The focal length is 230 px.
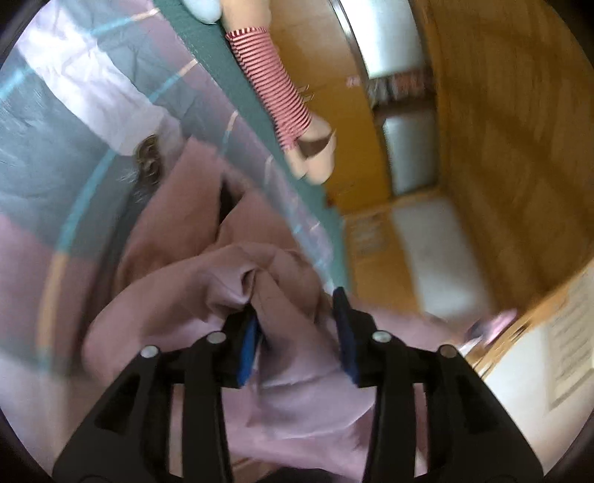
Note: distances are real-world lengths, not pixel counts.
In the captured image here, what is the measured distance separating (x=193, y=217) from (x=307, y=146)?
85.0cm

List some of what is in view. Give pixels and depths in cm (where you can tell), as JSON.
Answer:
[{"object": "large dusty-pink garment", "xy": [290, 390], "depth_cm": 9.6}, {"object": "white garment", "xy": [93, 86]}, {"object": "red-and-white striped sleeve", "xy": [275, 86], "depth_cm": 75.4}]

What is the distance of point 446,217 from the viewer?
1560 millimetres

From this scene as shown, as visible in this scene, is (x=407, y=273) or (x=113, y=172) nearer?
(x=113, y=172)

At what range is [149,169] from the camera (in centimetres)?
25.0

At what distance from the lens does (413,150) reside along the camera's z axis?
1.400 metres

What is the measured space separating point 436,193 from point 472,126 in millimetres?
851

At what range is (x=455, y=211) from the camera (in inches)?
60.75

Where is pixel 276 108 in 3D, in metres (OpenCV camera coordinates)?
(-0.086, -0.528, 0.829)

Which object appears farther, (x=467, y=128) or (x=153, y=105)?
(x=467, y=128)

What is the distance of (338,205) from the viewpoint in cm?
177.5

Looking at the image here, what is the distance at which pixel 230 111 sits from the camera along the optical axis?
540 mm

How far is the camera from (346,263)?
168.3 cm

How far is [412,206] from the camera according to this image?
1.728m

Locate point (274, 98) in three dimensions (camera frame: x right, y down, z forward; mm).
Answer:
(-91, -557, 793)

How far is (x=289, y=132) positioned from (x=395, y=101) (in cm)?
95.3

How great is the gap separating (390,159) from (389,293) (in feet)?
3.083

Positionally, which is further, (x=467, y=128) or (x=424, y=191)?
(x=424, y=191)
